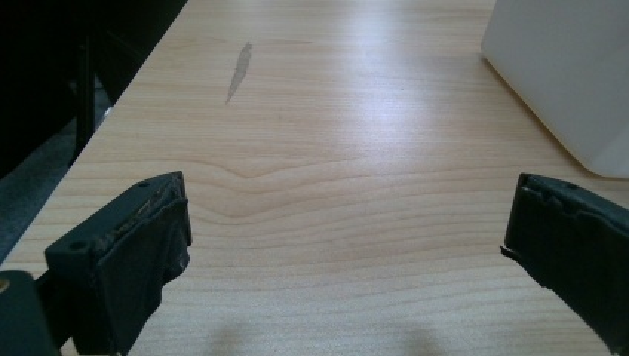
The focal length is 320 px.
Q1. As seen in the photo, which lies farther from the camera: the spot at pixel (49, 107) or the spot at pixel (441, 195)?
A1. the spot at pixel (49, 107)

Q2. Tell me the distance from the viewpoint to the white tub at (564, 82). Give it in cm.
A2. 17.9cm

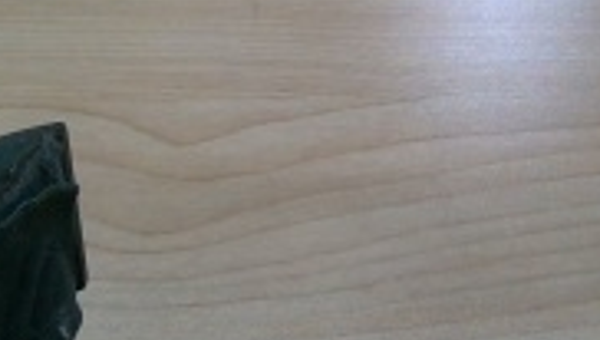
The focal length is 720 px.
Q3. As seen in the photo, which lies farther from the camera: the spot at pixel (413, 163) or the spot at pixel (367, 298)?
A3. the spot at pixel (413, 163)

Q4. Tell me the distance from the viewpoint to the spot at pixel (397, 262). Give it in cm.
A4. 14.2cm

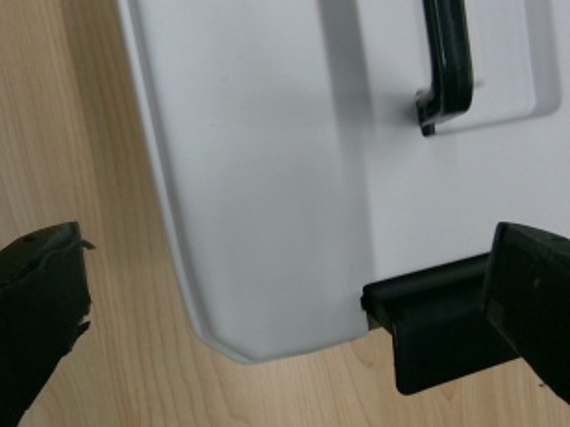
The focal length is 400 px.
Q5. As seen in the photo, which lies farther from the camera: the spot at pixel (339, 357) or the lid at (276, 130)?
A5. the spot at pixel (339, 357)

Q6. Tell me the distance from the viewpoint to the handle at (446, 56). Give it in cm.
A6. 11.1cm

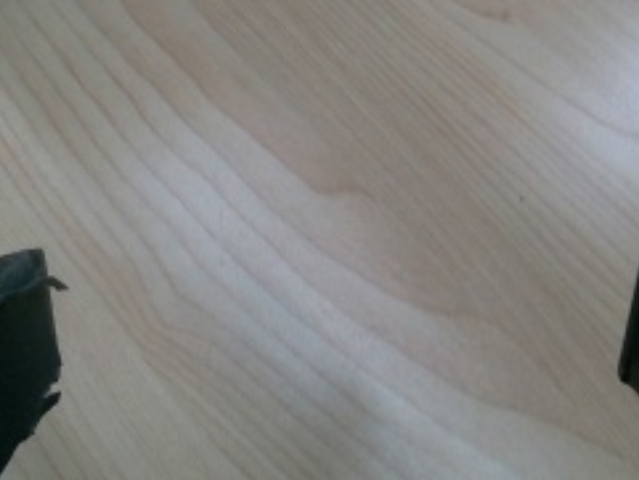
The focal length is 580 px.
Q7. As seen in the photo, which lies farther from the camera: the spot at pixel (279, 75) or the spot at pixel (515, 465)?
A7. the spot at pixel (279, 75)

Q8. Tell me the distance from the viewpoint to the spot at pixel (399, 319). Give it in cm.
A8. 17.4cm

